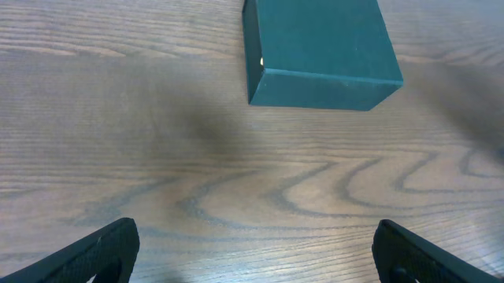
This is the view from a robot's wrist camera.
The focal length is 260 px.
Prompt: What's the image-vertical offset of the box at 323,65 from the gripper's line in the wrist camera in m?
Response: up by 0.017

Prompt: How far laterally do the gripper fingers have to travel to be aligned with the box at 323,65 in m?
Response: right by 0.087

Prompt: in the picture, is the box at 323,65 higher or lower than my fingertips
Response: higher

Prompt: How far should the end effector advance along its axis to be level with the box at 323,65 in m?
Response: 0.259

